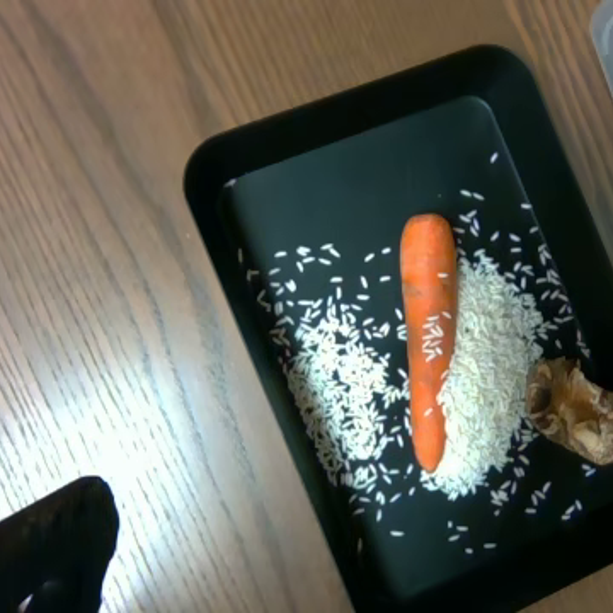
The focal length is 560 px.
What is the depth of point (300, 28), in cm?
31.3
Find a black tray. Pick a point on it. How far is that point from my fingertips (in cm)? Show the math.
Where the fingertips would meet: at (373, 502), depth: about 9.5 cm
Black tray: at (368, 159), depth: about 31.3 cm
Ahead = object depth - fingertip depth = 31.3 - 9.5 = 21.8 cm
Right of the fingertips: about -0.5 cm
Down from the fingertips: about -11.7 cm
Straight-line distance = sqrt(ahead^2 + right^2 + down^2) = sqrt(21.8^2 + (-0.5)^2 + (-11.7)^2) = 24.7 cm
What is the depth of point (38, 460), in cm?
28.6
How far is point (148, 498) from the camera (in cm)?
29.2
